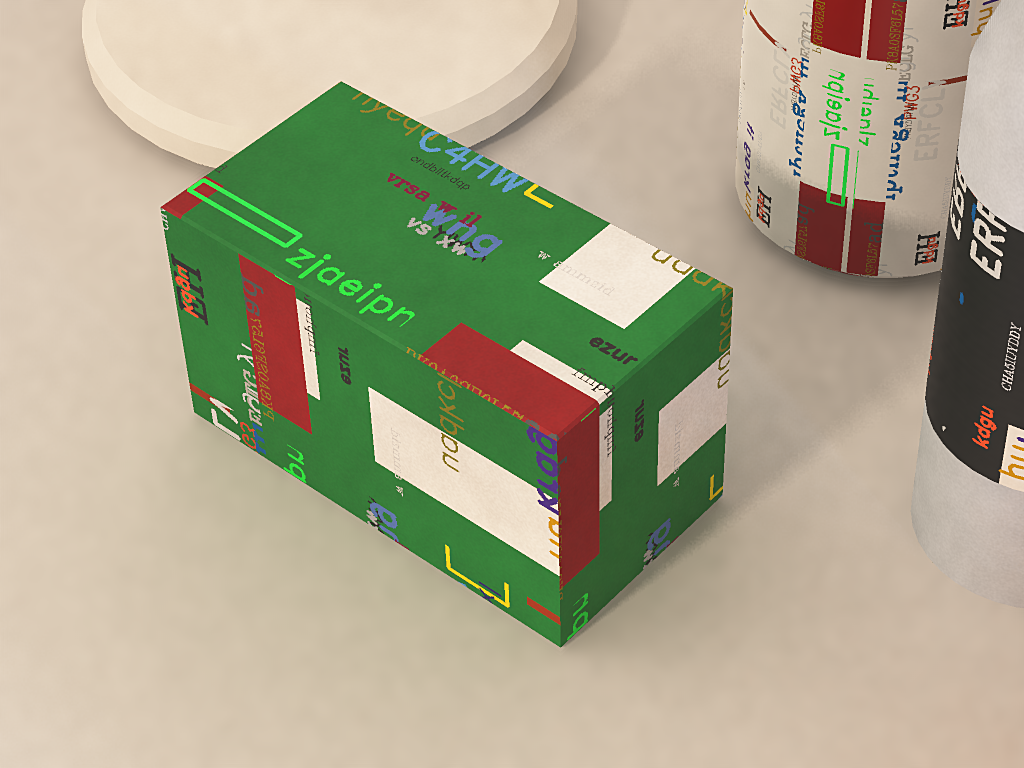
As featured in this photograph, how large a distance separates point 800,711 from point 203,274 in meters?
0.179

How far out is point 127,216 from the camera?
704 millimetres

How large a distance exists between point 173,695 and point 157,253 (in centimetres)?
15.9

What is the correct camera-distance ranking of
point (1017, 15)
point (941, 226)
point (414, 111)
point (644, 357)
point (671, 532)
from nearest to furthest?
point (1017, 15)
point (644, 357)
point (671, 532)
point (941, 226)
point (414, 111)

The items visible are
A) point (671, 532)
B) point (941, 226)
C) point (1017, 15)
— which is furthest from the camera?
point (941, 226)

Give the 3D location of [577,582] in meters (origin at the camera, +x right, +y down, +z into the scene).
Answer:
(0.015, 0.047, 0.577)

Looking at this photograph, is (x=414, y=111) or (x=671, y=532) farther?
(x=414, y=111)

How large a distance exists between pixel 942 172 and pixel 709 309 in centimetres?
11.1

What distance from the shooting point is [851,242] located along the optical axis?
66.3 cm

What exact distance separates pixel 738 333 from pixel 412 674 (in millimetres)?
144

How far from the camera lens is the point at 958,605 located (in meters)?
0.593

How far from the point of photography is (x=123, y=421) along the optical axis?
0.645 metres

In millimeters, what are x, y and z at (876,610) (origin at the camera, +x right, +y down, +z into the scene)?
(88, 55, 593)

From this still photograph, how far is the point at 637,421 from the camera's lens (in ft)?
1.846

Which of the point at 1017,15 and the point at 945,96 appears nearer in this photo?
the point at 1017,15

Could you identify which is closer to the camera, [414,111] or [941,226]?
[941,226]

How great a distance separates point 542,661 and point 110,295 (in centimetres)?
17.8

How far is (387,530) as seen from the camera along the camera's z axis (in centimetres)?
61.1

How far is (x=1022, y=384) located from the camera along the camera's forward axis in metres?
0.543

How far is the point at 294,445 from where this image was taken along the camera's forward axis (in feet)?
2.030

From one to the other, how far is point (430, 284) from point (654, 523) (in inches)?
3.22

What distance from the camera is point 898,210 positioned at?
652 mm

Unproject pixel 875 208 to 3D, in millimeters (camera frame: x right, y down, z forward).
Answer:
(97, -47, 653)
